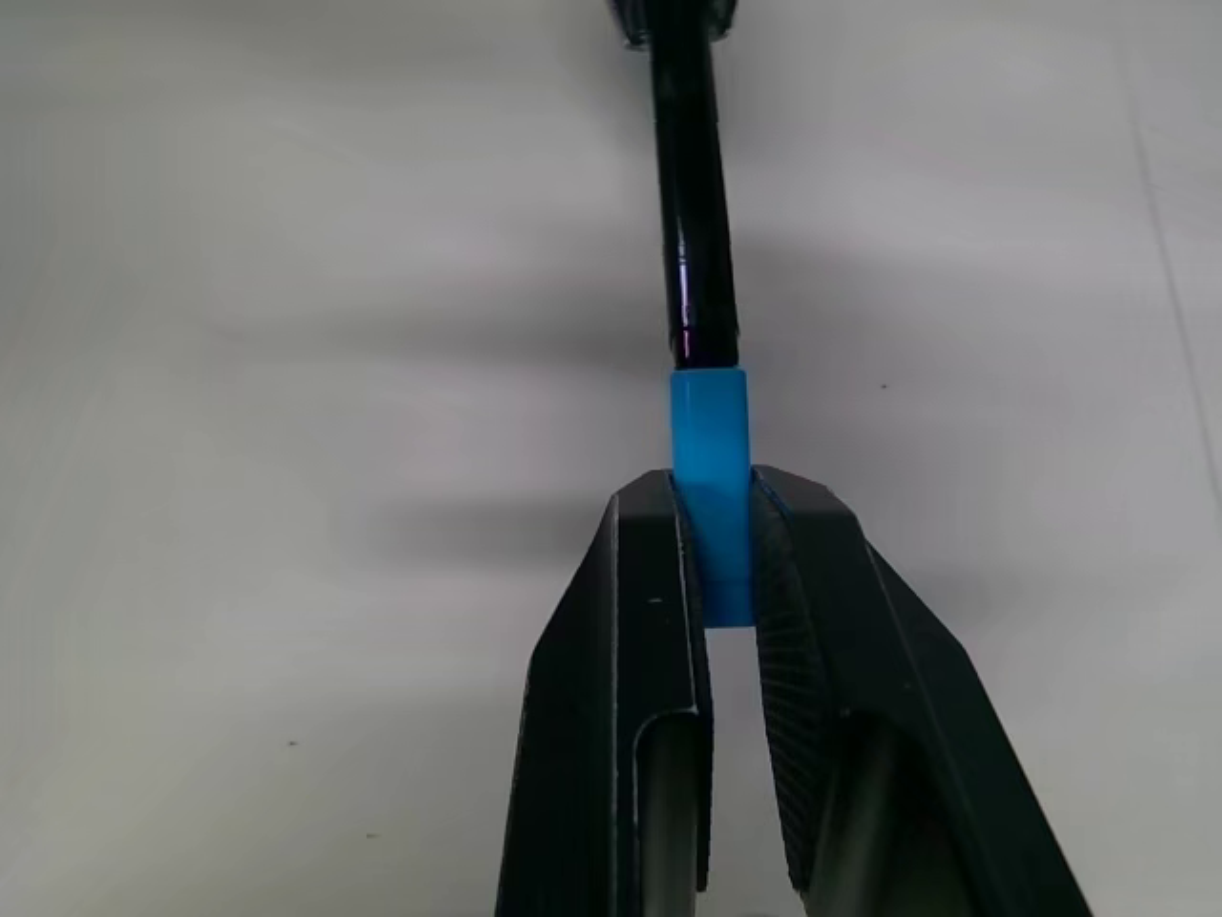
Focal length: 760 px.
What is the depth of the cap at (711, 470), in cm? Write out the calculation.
Real size ≈ 3.1 cm
Endpoints: (710, 369), (713, 625)
Apparent size = √((713 - 710)² + (625 - 369)²) = 256 px
Depth = focal length × real size / apparent size = 760 × 3.1 / 256 = 9.2 cm
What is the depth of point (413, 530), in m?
0.15
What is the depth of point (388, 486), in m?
0.15
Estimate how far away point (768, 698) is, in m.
0.08
